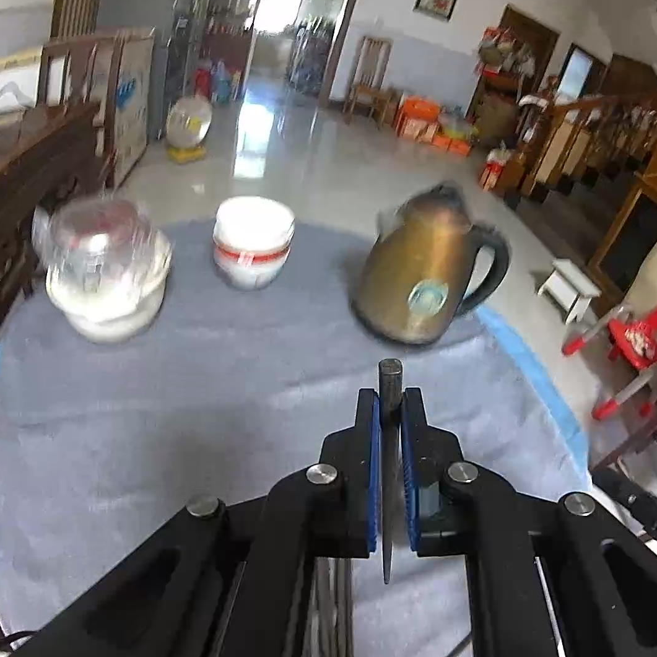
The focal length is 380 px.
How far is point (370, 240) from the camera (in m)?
0.783
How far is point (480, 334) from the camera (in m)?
0.633
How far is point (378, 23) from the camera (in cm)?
348.8
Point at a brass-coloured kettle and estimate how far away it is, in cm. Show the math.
Pixel: (422, 280)
Edges: (360, 321), (473, 220)
Apparent size = sqrt((473 - 360)^2 + (321 - 220)^2) = 152 px
Actual size: about 21.8 cm
Distance = focal length * actual size / apparent size = 380 * 21.8 / 152 = 54.5 cm
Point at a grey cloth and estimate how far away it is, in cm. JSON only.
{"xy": [199, 404], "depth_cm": 39.5}
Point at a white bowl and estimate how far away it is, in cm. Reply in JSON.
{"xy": [108, 325], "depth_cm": 38.2}
